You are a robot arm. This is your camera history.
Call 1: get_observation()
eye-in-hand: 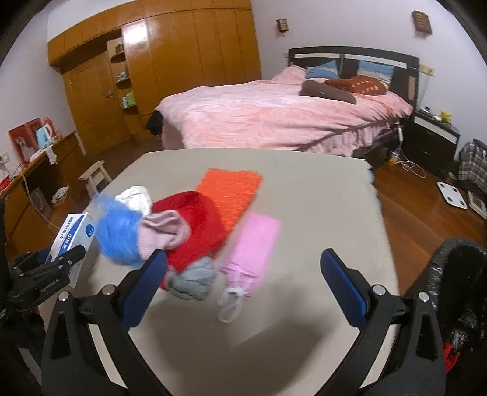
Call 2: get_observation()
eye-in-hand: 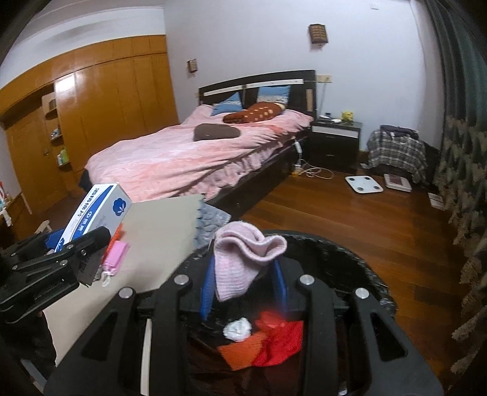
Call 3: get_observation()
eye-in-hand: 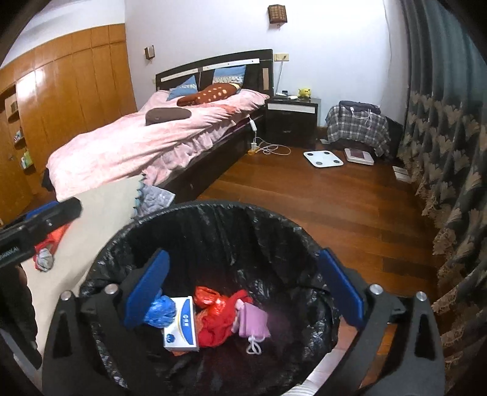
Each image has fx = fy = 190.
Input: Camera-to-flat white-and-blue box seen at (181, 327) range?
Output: 24.6 cm
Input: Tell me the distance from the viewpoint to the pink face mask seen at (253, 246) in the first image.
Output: 18.5 cm
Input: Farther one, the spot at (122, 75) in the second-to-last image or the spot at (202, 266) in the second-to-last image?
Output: The spot at (122, 75) in the second-to-last image
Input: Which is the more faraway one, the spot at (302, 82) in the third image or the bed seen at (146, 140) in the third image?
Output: The spot at (302, 82) in the third image
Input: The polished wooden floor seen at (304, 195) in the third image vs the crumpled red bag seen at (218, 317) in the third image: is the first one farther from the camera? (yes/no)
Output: Yes
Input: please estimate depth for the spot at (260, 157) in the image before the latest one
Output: 129.6 cm
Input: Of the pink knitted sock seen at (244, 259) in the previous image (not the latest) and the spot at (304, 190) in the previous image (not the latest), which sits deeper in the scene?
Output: The spot at (304, 190) in the previous image (not the latest)
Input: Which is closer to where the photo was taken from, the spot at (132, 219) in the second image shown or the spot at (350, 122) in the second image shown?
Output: The spot at (132, 219) in the second image shown
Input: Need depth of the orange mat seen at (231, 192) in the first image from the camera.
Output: 24.5 cm
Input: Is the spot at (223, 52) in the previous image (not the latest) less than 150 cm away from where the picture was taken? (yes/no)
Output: No
